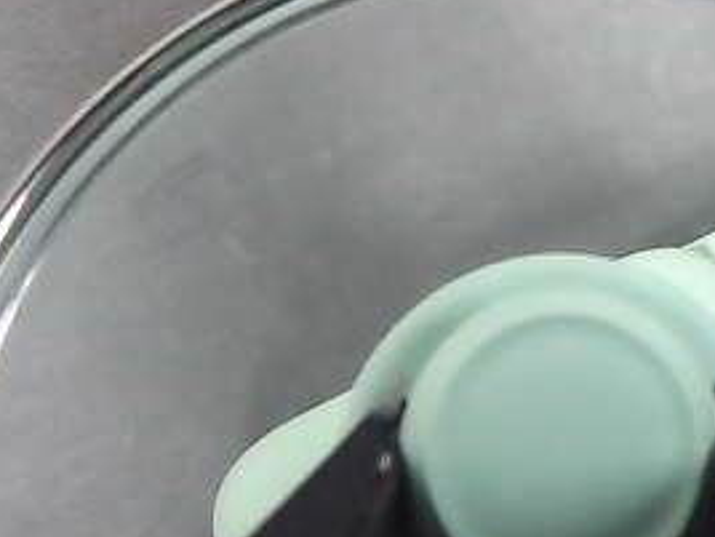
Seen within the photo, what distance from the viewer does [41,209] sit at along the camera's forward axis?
0.557 ft

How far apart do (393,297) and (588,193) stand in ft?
0.270

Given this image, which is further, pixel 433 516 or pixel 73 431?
pixel 73 431

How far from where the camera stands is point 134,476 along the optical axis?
440 mm

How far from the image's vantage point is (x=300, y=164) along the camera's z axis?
477 millimetres

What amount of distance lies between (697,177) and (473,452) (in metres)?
0.356

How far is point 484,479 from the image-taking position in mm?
108

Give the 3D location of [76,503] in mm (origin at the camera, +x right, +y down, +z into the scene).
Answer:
(-92, 77, 440)

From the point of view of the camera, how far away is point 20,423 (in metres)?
0.450

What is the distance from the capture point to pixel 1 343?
16.9 cm

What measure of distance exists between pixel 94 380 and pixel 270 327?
61 millimetres

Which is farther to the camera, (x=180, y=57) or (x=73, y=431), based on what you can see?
(x=73, y=431)

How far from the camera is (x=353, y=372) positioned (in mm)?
444

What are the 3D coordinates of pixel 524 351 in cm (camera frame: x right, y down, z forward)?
(1.5, 0.8, 11.1)

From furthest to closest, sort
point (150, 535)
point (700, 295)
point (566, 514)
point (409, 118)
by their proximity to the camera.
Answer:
point (409, 118) > point (150, 535) > point (700, 295) > point (566, 514)

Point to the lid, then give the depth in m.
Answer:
[305, 193], 0.473 m

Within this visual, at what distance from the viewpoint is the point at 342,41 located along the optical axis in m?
0.479

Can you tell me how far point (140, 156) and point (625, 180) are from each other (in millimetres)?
303
